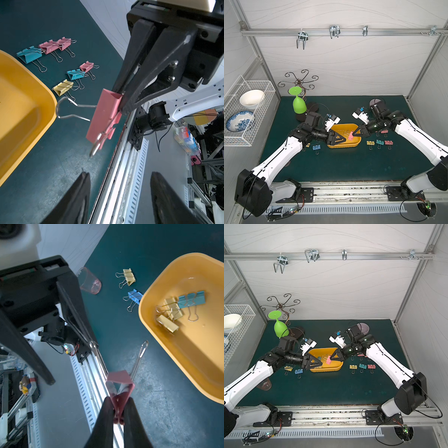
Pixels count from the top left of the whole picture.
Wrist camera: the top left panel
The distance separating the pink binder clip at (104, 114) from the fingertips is 5 cm.
